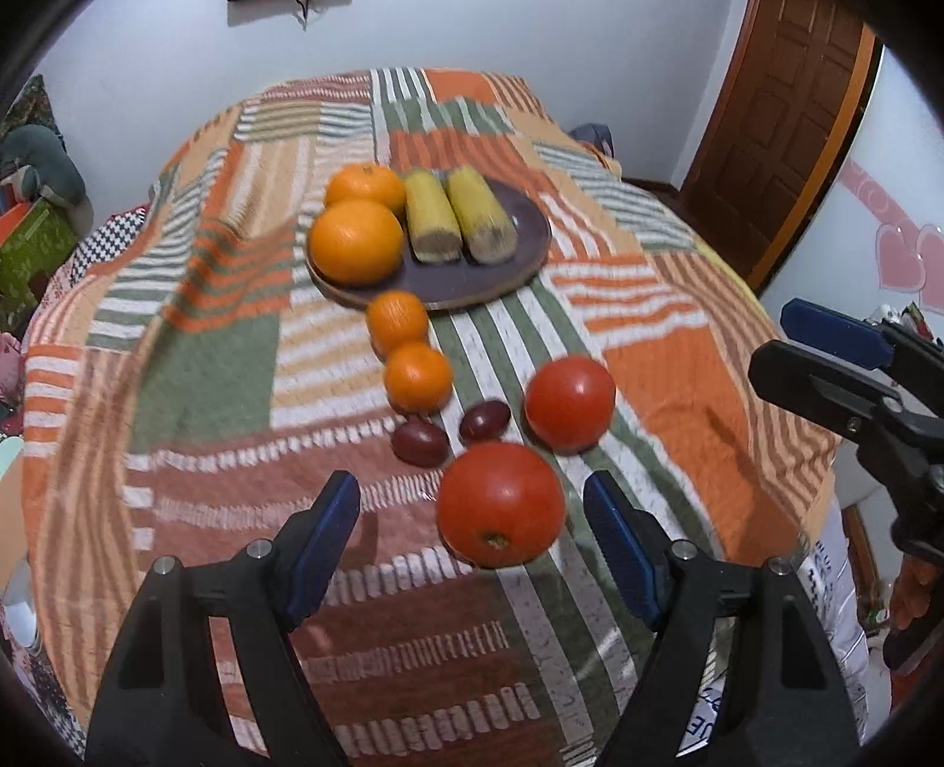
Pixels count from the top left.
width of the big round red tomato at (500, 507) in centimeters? About 4.6 centimetres across.
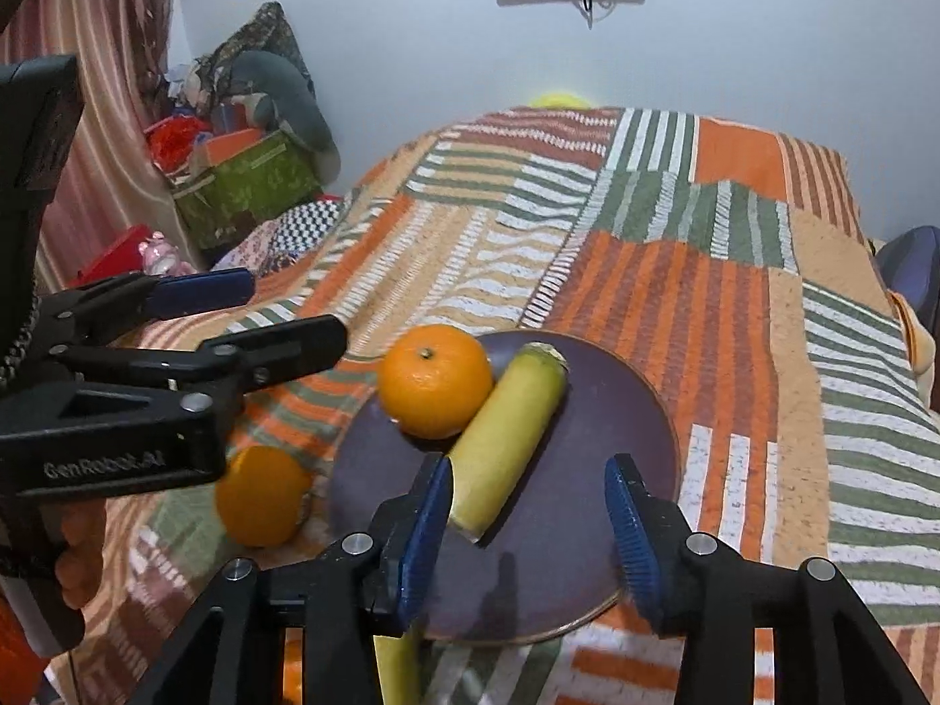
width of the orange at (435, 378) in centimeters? About 6.1 centimetres across.
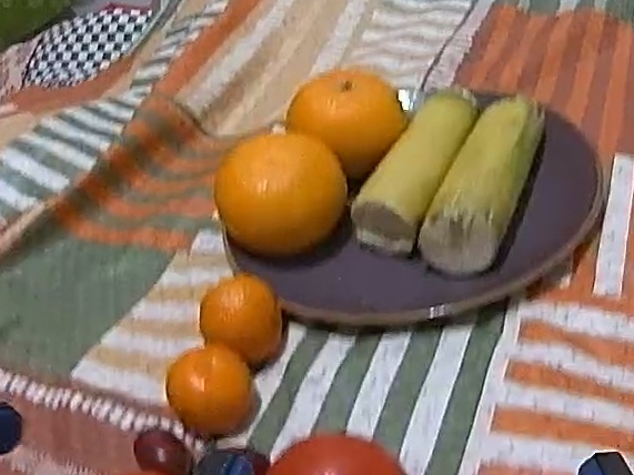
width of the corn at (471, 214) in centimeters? About 3.5 centimetres across.
